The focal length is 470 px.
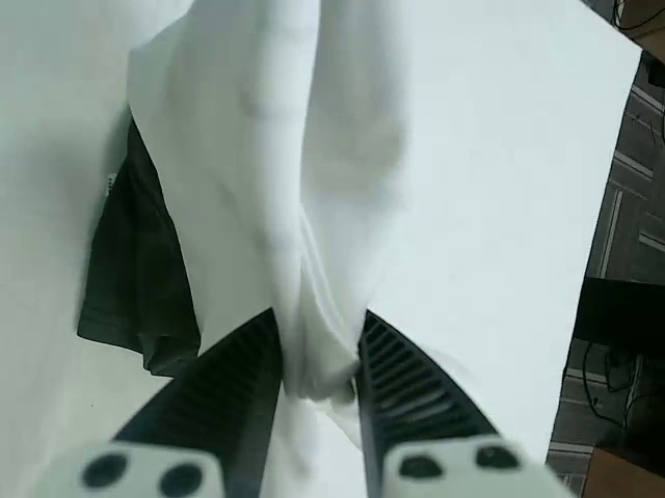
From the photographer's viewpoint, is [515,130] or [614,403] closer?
[515,130]

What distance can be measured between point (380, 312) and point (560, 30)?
0.914 feet

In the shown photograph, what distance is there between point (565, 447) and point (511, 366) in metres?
1.011

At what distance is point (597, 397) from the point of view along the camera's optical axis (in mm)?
1239

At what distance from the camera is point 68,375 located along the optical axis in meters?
0.251

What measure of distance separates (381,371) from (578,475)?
55.00 inches

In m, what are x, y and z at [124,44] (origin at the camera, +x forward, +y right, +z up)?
(0.254, -0.117, 0.111)

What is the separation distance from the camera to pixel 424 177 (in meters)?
0.338

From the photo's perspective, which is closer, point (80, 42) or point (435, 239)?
point (80, 42)

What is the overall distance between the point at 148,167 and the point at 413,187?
0.576 ft

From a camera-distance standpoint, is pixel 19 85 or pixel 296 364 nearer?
pixel 296 364

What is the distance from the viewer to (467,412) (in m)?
0.089

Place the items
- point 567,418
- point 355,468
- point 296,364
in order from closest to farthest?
point 296,364, point 355,468, point 567,418

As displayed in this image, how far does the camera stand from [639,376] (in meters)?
1.306

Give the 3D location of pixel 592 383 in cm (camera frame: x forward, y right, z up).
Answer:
(122.7, 65.4, -35.0)

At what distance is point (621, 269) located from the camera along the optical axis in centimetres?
125.7

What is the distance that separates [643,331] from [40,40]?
109.9cm

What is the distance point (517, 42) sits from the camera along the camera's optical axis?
1.208 feet

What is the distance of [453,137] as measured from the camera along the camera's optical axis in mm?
347

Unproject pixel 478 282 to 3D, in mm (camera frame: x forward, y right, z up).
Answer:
(364, 106, -26)

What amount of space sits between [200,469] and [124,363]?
0.708ft

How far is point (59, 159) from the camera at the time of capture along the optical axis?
244mm

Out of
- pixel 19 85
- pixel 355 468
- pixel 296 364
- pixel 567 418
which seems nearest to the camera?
pixel 296 364
